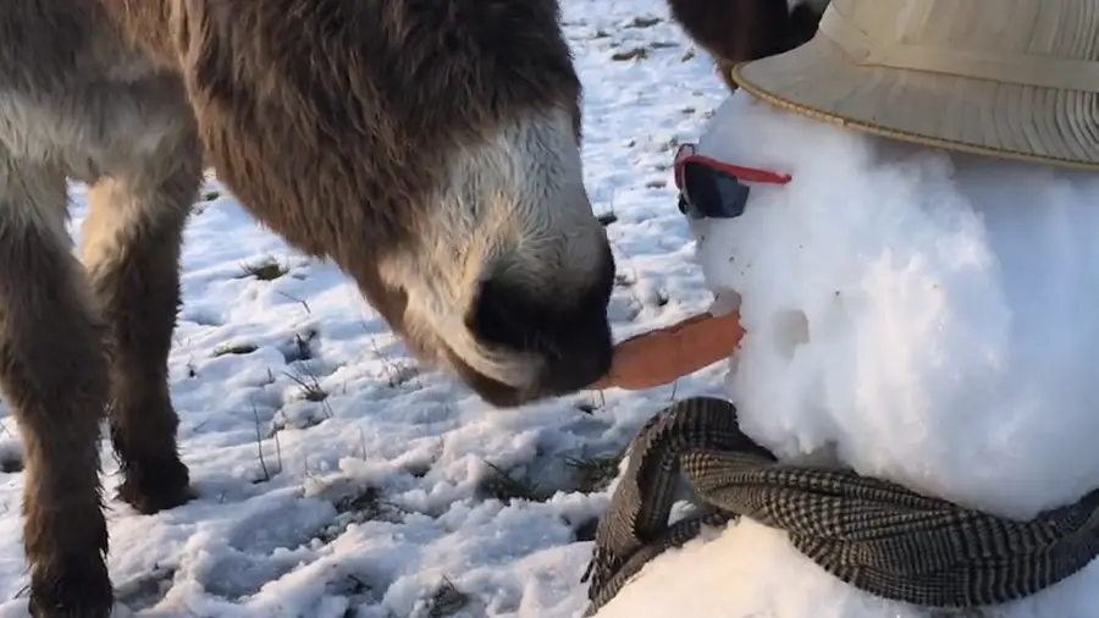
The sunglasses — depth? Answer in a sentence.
It's 6.1 feet away.
